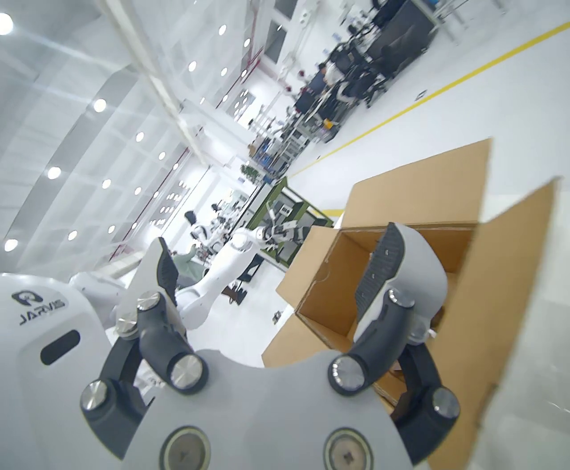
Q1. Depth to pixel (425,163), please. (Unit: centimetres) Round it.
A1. ~34 cm.

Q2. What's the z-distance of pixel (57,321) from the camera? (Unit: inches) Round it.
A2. ~11 in.

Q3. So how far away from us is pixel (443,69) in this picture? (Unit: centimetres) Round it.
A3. ~205 cm.

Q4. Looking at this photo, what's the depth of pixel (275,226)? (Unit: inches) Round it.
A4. ~28 in.

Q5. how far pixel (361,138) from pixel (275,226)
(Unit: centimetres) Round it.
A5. ~297 cm.

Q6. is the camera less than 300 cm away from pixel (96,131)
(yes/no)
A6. No.

